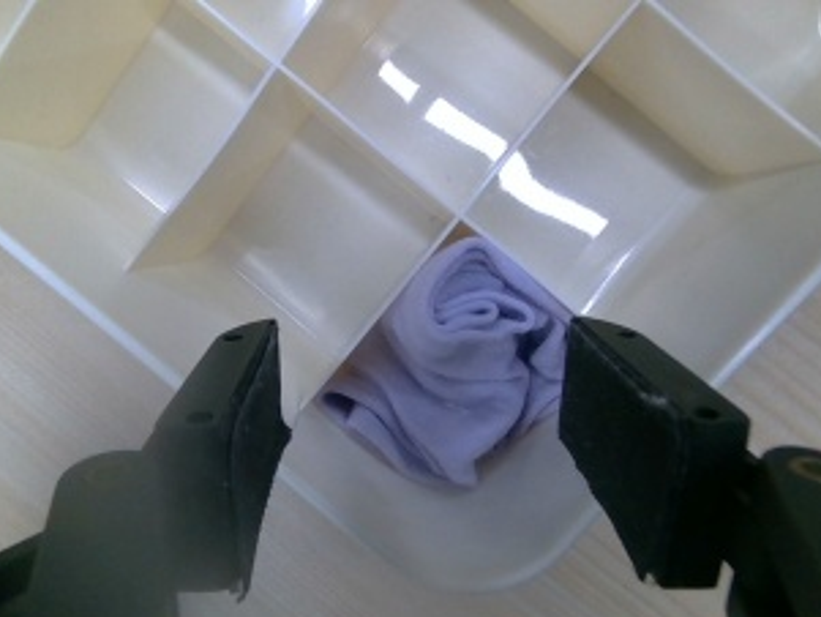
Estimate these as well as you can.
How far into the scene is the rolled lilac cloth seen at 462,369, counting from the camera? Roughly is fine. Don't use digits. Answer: sixteen centimetres
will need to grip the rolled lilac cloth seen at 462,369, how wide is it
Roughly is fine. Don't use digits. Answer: six centimetres
